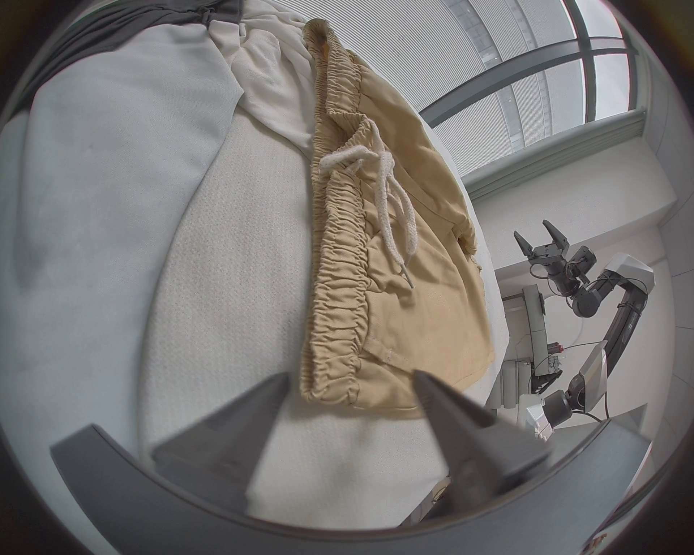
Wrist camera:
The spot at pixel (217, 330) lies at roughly sixty-three millimetres from the camera.
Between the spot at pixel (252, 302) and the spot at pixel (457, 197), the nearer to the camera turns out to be the spot at pixel (252, 302).
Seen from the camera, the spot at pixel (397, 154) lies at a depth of one hundred fifty-six millimetres.
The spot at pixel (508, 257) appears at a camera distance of one thousand four hundred seventy-three millimetres.
